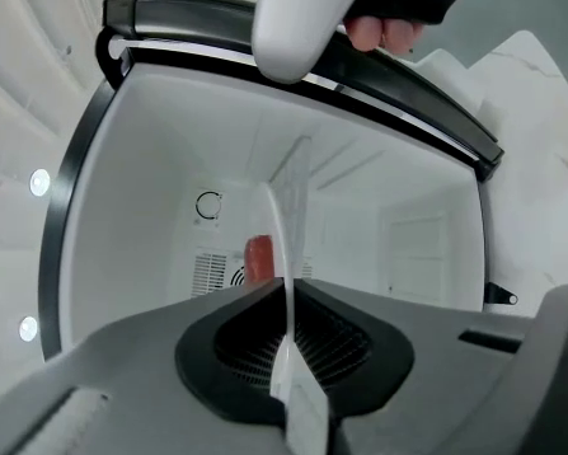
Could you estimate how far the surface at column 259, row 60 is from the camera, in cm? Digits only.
5.5
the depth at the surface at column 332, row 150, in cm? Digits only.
18.7
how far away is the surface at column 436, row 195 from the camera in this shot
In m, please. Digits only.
0.248
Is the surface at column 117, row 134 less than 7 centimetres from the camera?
no
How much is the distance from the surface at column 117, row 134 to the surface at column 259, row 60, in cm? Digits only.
11.8
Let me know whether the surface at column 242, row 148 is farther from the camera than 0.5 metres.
no
